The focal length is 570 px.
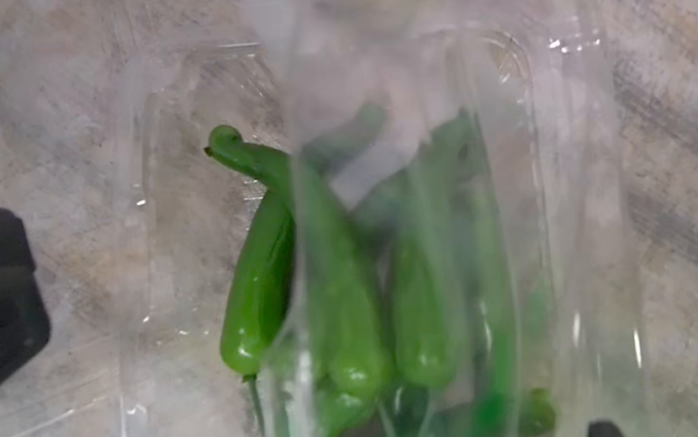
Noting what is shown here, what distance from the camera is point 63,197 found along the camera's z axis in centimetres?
24.5

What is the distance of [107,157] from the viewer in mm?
244

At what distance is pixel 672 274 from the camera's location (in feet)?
0.709

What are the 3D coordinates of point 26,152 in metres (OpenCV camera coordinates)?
(-0.118, -0.026, 0.247)

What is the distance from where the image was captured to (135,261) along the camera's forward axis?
0.790 feet

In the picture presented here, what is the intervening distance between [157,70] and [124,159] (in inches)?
1.38

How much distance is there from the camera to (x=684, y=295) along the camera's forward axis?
0.705ft

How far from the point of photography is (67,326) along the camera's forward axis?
0.795 ft

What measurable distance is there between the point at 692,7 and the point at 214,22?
0.208 metres

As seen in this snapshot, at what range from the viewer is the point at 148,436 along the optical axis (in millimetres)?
237

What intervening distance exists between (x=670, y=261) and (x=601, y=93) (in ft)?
0.236

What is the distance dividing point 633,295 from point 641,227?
0.026 metres

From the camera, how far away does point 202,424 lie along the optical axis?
0.235 meters

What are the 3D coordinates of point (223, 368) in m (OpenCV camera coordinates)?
(-0.043, 0.050, 0.235)

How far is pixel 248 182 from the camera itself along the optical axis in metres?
0.237

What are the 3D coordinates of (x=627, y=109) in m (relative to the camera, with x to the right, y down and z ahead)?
(0.120, -0.043, 0.221)
